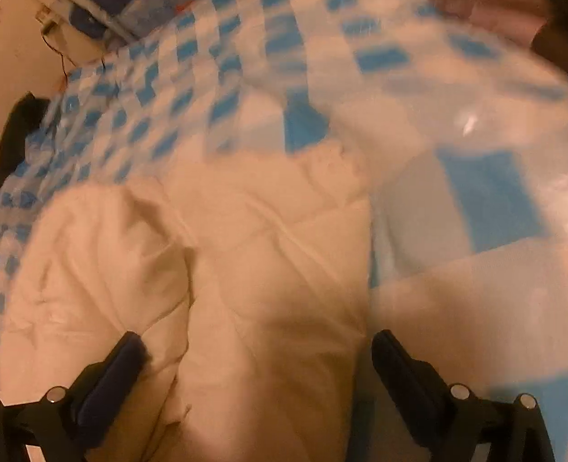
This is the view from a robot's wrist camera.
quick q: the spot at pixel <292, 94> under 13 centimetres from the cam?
no
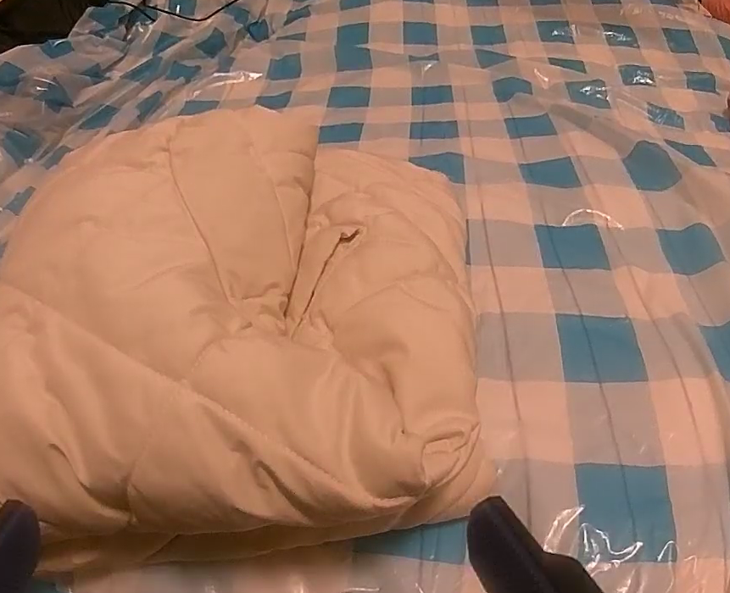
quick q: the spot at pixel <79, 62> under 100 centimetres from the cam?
yes
